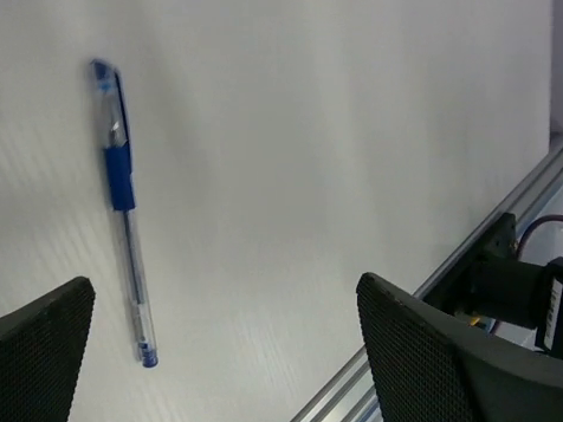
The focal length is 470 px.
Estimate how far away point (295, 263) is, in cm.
30.5
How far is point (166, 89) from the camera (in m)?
0.224
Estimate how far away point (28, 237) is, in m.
0.194
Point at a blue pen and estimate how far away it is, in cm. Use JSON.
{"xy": [116, 135], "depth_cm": 20.5}
